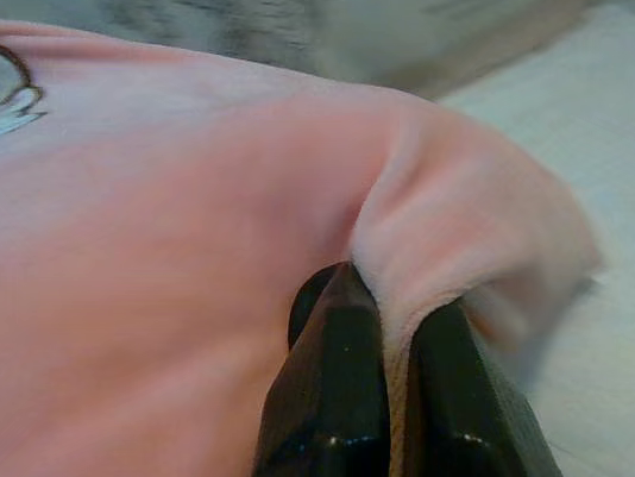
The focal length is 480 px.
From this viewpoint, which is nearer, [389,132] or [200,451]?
[200,451]

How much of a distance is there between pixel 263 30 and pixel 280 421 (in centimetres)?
45.5

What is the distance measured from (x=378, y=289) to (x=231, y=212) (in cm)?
4.6

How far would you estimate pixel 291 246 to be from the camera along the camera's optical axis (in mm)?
107

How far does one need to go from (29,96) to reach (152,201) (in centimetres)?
9.3

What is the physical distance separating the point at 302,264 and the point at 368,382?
0.048 m

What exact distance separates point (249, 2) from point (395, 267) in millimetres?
429

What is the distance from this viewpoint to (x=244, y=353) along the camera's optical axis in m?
0.089

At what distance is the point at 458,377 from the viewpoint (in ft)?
0.201

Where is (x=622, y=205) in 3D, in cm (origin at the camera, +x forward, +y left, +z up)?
(43.3, -28.2, 3.1)

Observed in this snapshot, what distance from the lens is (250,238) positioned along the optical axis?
107mm

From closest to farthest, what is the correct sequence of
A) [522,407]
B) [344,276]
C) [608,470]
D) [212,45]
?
[522,407], [344,276], [608,470], [212,45]

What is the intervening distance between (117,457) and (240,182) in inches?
2.44

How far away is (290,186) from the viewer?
0.112 meters

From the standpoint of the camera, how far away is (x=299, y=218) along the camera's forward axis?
0.110 metres

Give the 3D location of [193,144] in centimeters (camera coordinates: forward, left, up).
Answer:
(12.3, 3.1, 2.3)

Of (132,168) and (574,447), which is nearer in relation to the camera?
(132,168)

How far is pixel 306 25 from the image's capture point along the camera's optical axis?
49.7cm

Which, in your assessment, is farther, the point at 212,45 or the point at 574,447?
the point at 212,45

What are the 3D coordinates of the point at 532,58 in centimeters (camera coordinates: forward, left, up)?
(84.1, -38.0, 31.8)

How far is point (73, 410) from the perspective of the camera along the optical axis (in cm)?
7.5

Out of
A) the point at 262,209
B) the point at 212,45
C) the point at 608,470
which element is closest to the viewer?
the point at 262,209

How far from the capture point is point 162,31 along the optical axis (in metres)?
0.389
